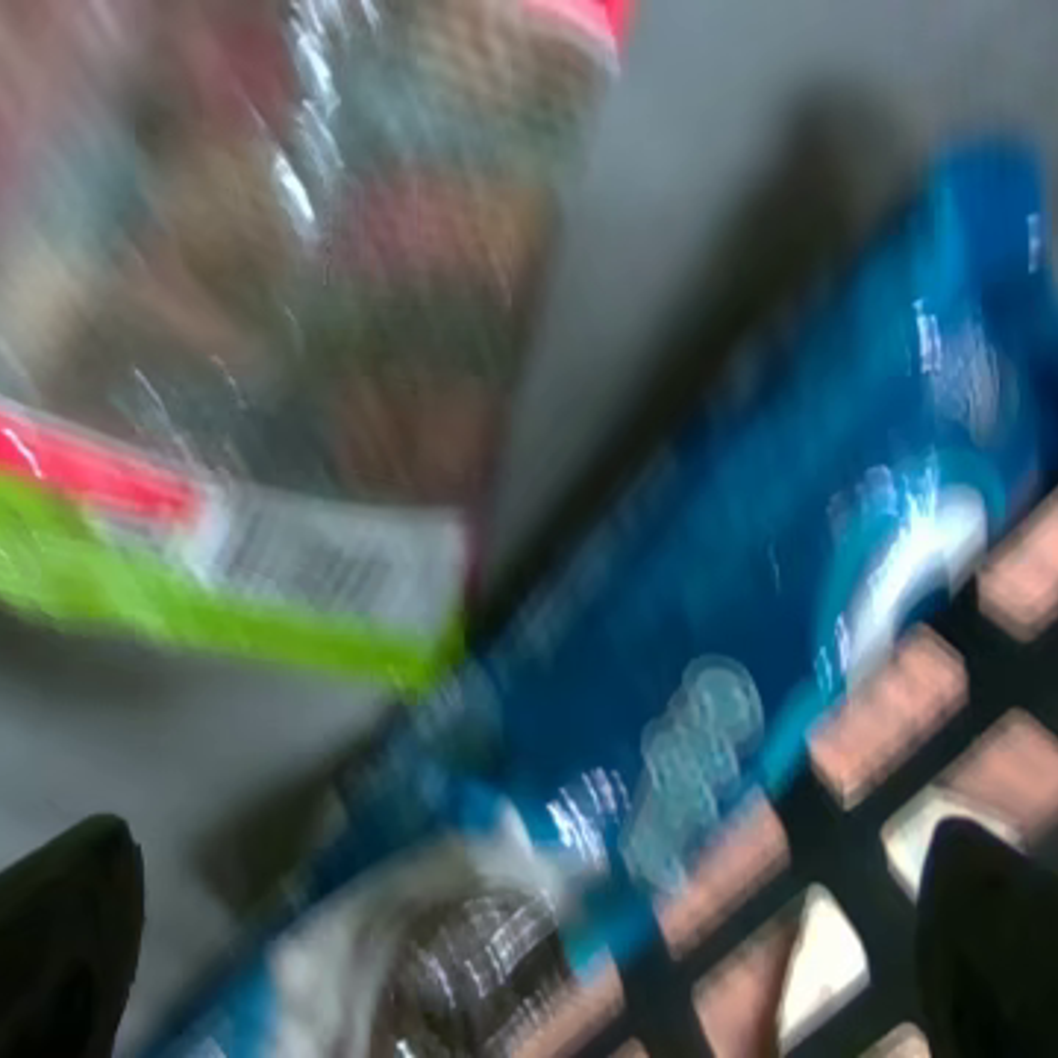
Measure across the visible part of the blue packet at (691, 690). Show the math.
Actual size ≈ 4.2 cm
Opposite edges: (558, 570), (789, 779)
Size in pixels = √((789 - 558)² + (779 - 570)²) = 312 px
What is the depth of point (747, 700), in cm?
12.1
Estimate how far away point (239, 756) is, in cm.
16.5
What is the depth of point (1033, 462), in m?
0.12
